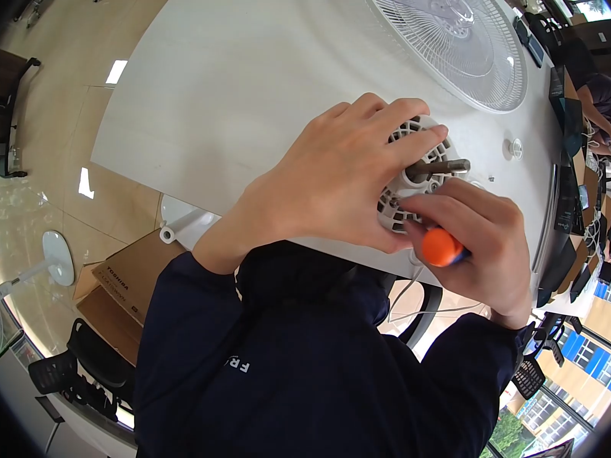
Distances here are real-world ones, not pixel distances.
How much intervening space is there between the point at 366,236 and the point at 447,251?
0.214 feet

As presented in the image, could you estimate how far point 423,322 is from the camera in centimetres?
55.4

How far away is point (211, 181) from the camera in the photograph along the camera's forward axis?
0.990ft

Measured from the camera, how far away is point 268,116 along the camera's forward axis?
28.7 cm

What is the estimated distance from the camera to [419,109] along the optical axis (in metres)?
0.162

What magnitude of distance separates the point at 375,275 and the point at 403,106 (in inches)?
18.39

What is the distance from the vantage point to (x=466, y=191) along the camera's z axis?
13.1 cm

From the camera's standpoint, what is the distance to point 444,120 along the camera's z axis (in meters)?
0.328

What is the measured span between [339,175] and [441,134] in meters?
0.107

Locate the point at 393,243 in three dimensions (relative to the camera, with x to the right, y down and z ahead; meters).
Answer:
(0.075, 0.013, 0.191)

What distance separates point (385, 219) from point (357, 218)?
1.60 inches

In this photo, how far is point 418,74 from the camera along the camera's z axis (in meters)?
0.301

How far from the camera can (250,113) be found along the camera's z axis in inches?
11.09

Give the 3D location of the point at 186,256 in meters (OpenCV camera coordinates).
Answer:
(-0.183, 0.045, 0.327)

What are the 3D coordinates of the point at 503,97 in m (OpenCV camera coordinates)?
(0.410, -0.263, 0.293)

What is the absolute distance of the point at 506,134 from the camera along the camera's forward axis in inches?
14.22
